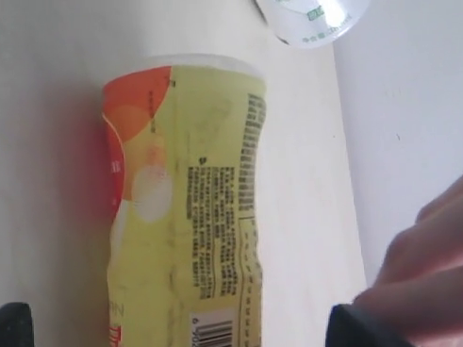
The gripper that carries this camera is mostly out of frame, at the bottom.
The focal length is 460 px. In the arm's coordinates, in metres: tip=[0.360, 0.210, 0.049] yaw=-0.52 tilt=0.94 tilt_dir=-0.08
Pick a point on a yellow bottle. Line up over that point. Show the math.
Yellow bottle: pixel (186, 245)
Where the gripper would land: (16, 299)
Offset right in the image ≈ 0.033 m
Offset up in the image ≈ 0.021 m
Image right, in the arm's axes = (cos(yaw), sin(yaw)) = (cos(-0.52), sin(-0.52)) = (0.868, -0.497)
Image up, in the arm's axes = (-sin(yaw), cos(yaw)) = (0.497, 0.868)
Move = offset right * image right + offset up * image up = 0.033 * (0.868, -0.497) + 0.021 * (0.497, 0.868) = (0.039, 0.002) m
Target = tip + move = (0.360, 0.210) + (0.039, 0.002) = (0.399, 0.212) m
Length of the move = sqrt(0.039^2 + 0.002^2) = 0.039 m
Lined up before moving (within 0.02 m)? 0.039 >= 0.02, so no
